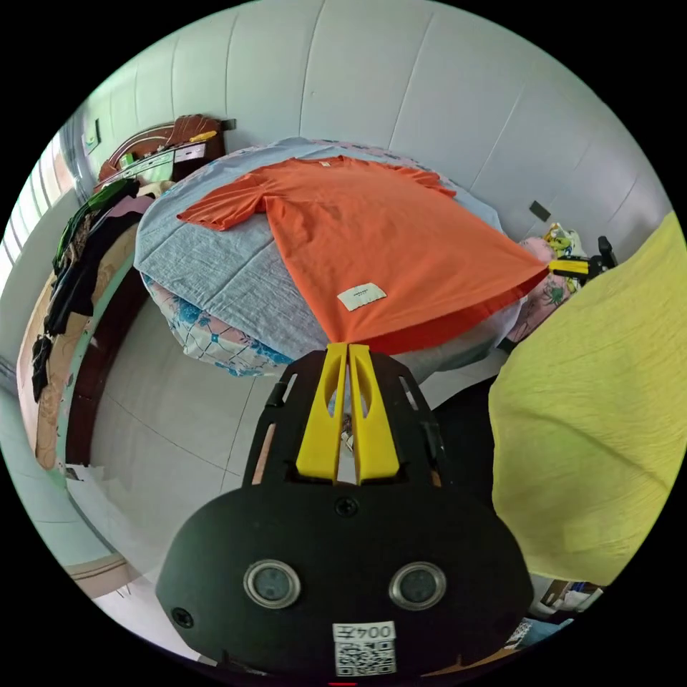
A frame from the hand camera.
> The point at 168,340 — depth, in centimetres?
123.2 cm.
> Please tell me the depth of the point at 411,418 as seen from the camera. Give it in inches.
3.0 in.
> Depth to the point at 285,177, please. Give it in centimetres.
56.2 cm.
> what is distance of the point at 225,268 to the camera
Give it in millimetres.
370 mm.
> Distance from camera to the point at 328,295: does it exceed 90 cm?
No.
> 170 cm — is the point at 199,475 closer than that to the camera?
Yes.
